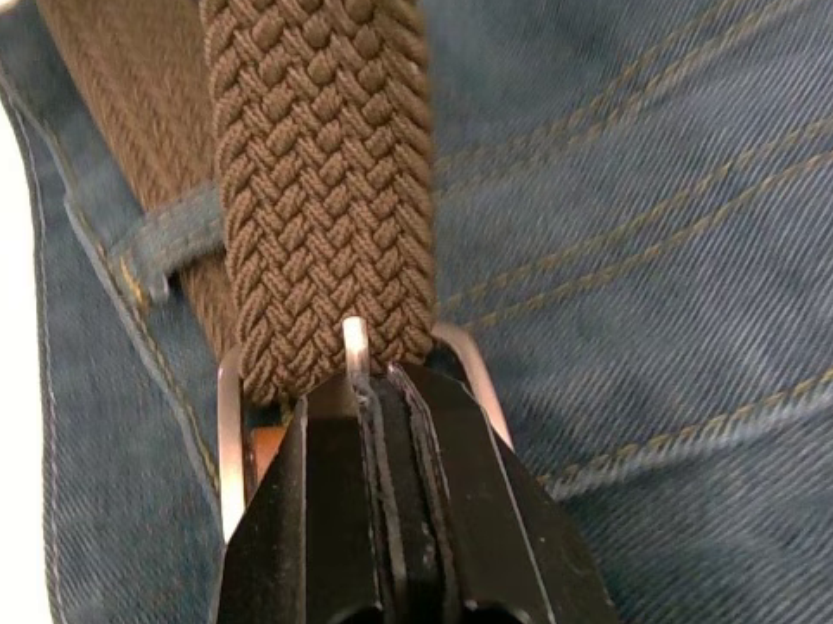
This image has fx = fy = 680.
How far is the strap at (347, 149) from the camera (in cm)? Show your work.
Physical size ≈ 2.9 cm
Edge pixels: (216, 163), (429, 141)
Size in pixels = √((429 - 216)² + (163 - 141)²) = 214 px
Distance from the camera = focal length · physical size / size in pixels = 680 · 2.9 / 214 = 9.2 cm
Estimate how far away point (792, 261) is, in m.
0.106
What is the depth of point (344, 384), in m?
0.084
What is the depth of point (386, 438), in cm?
7.2
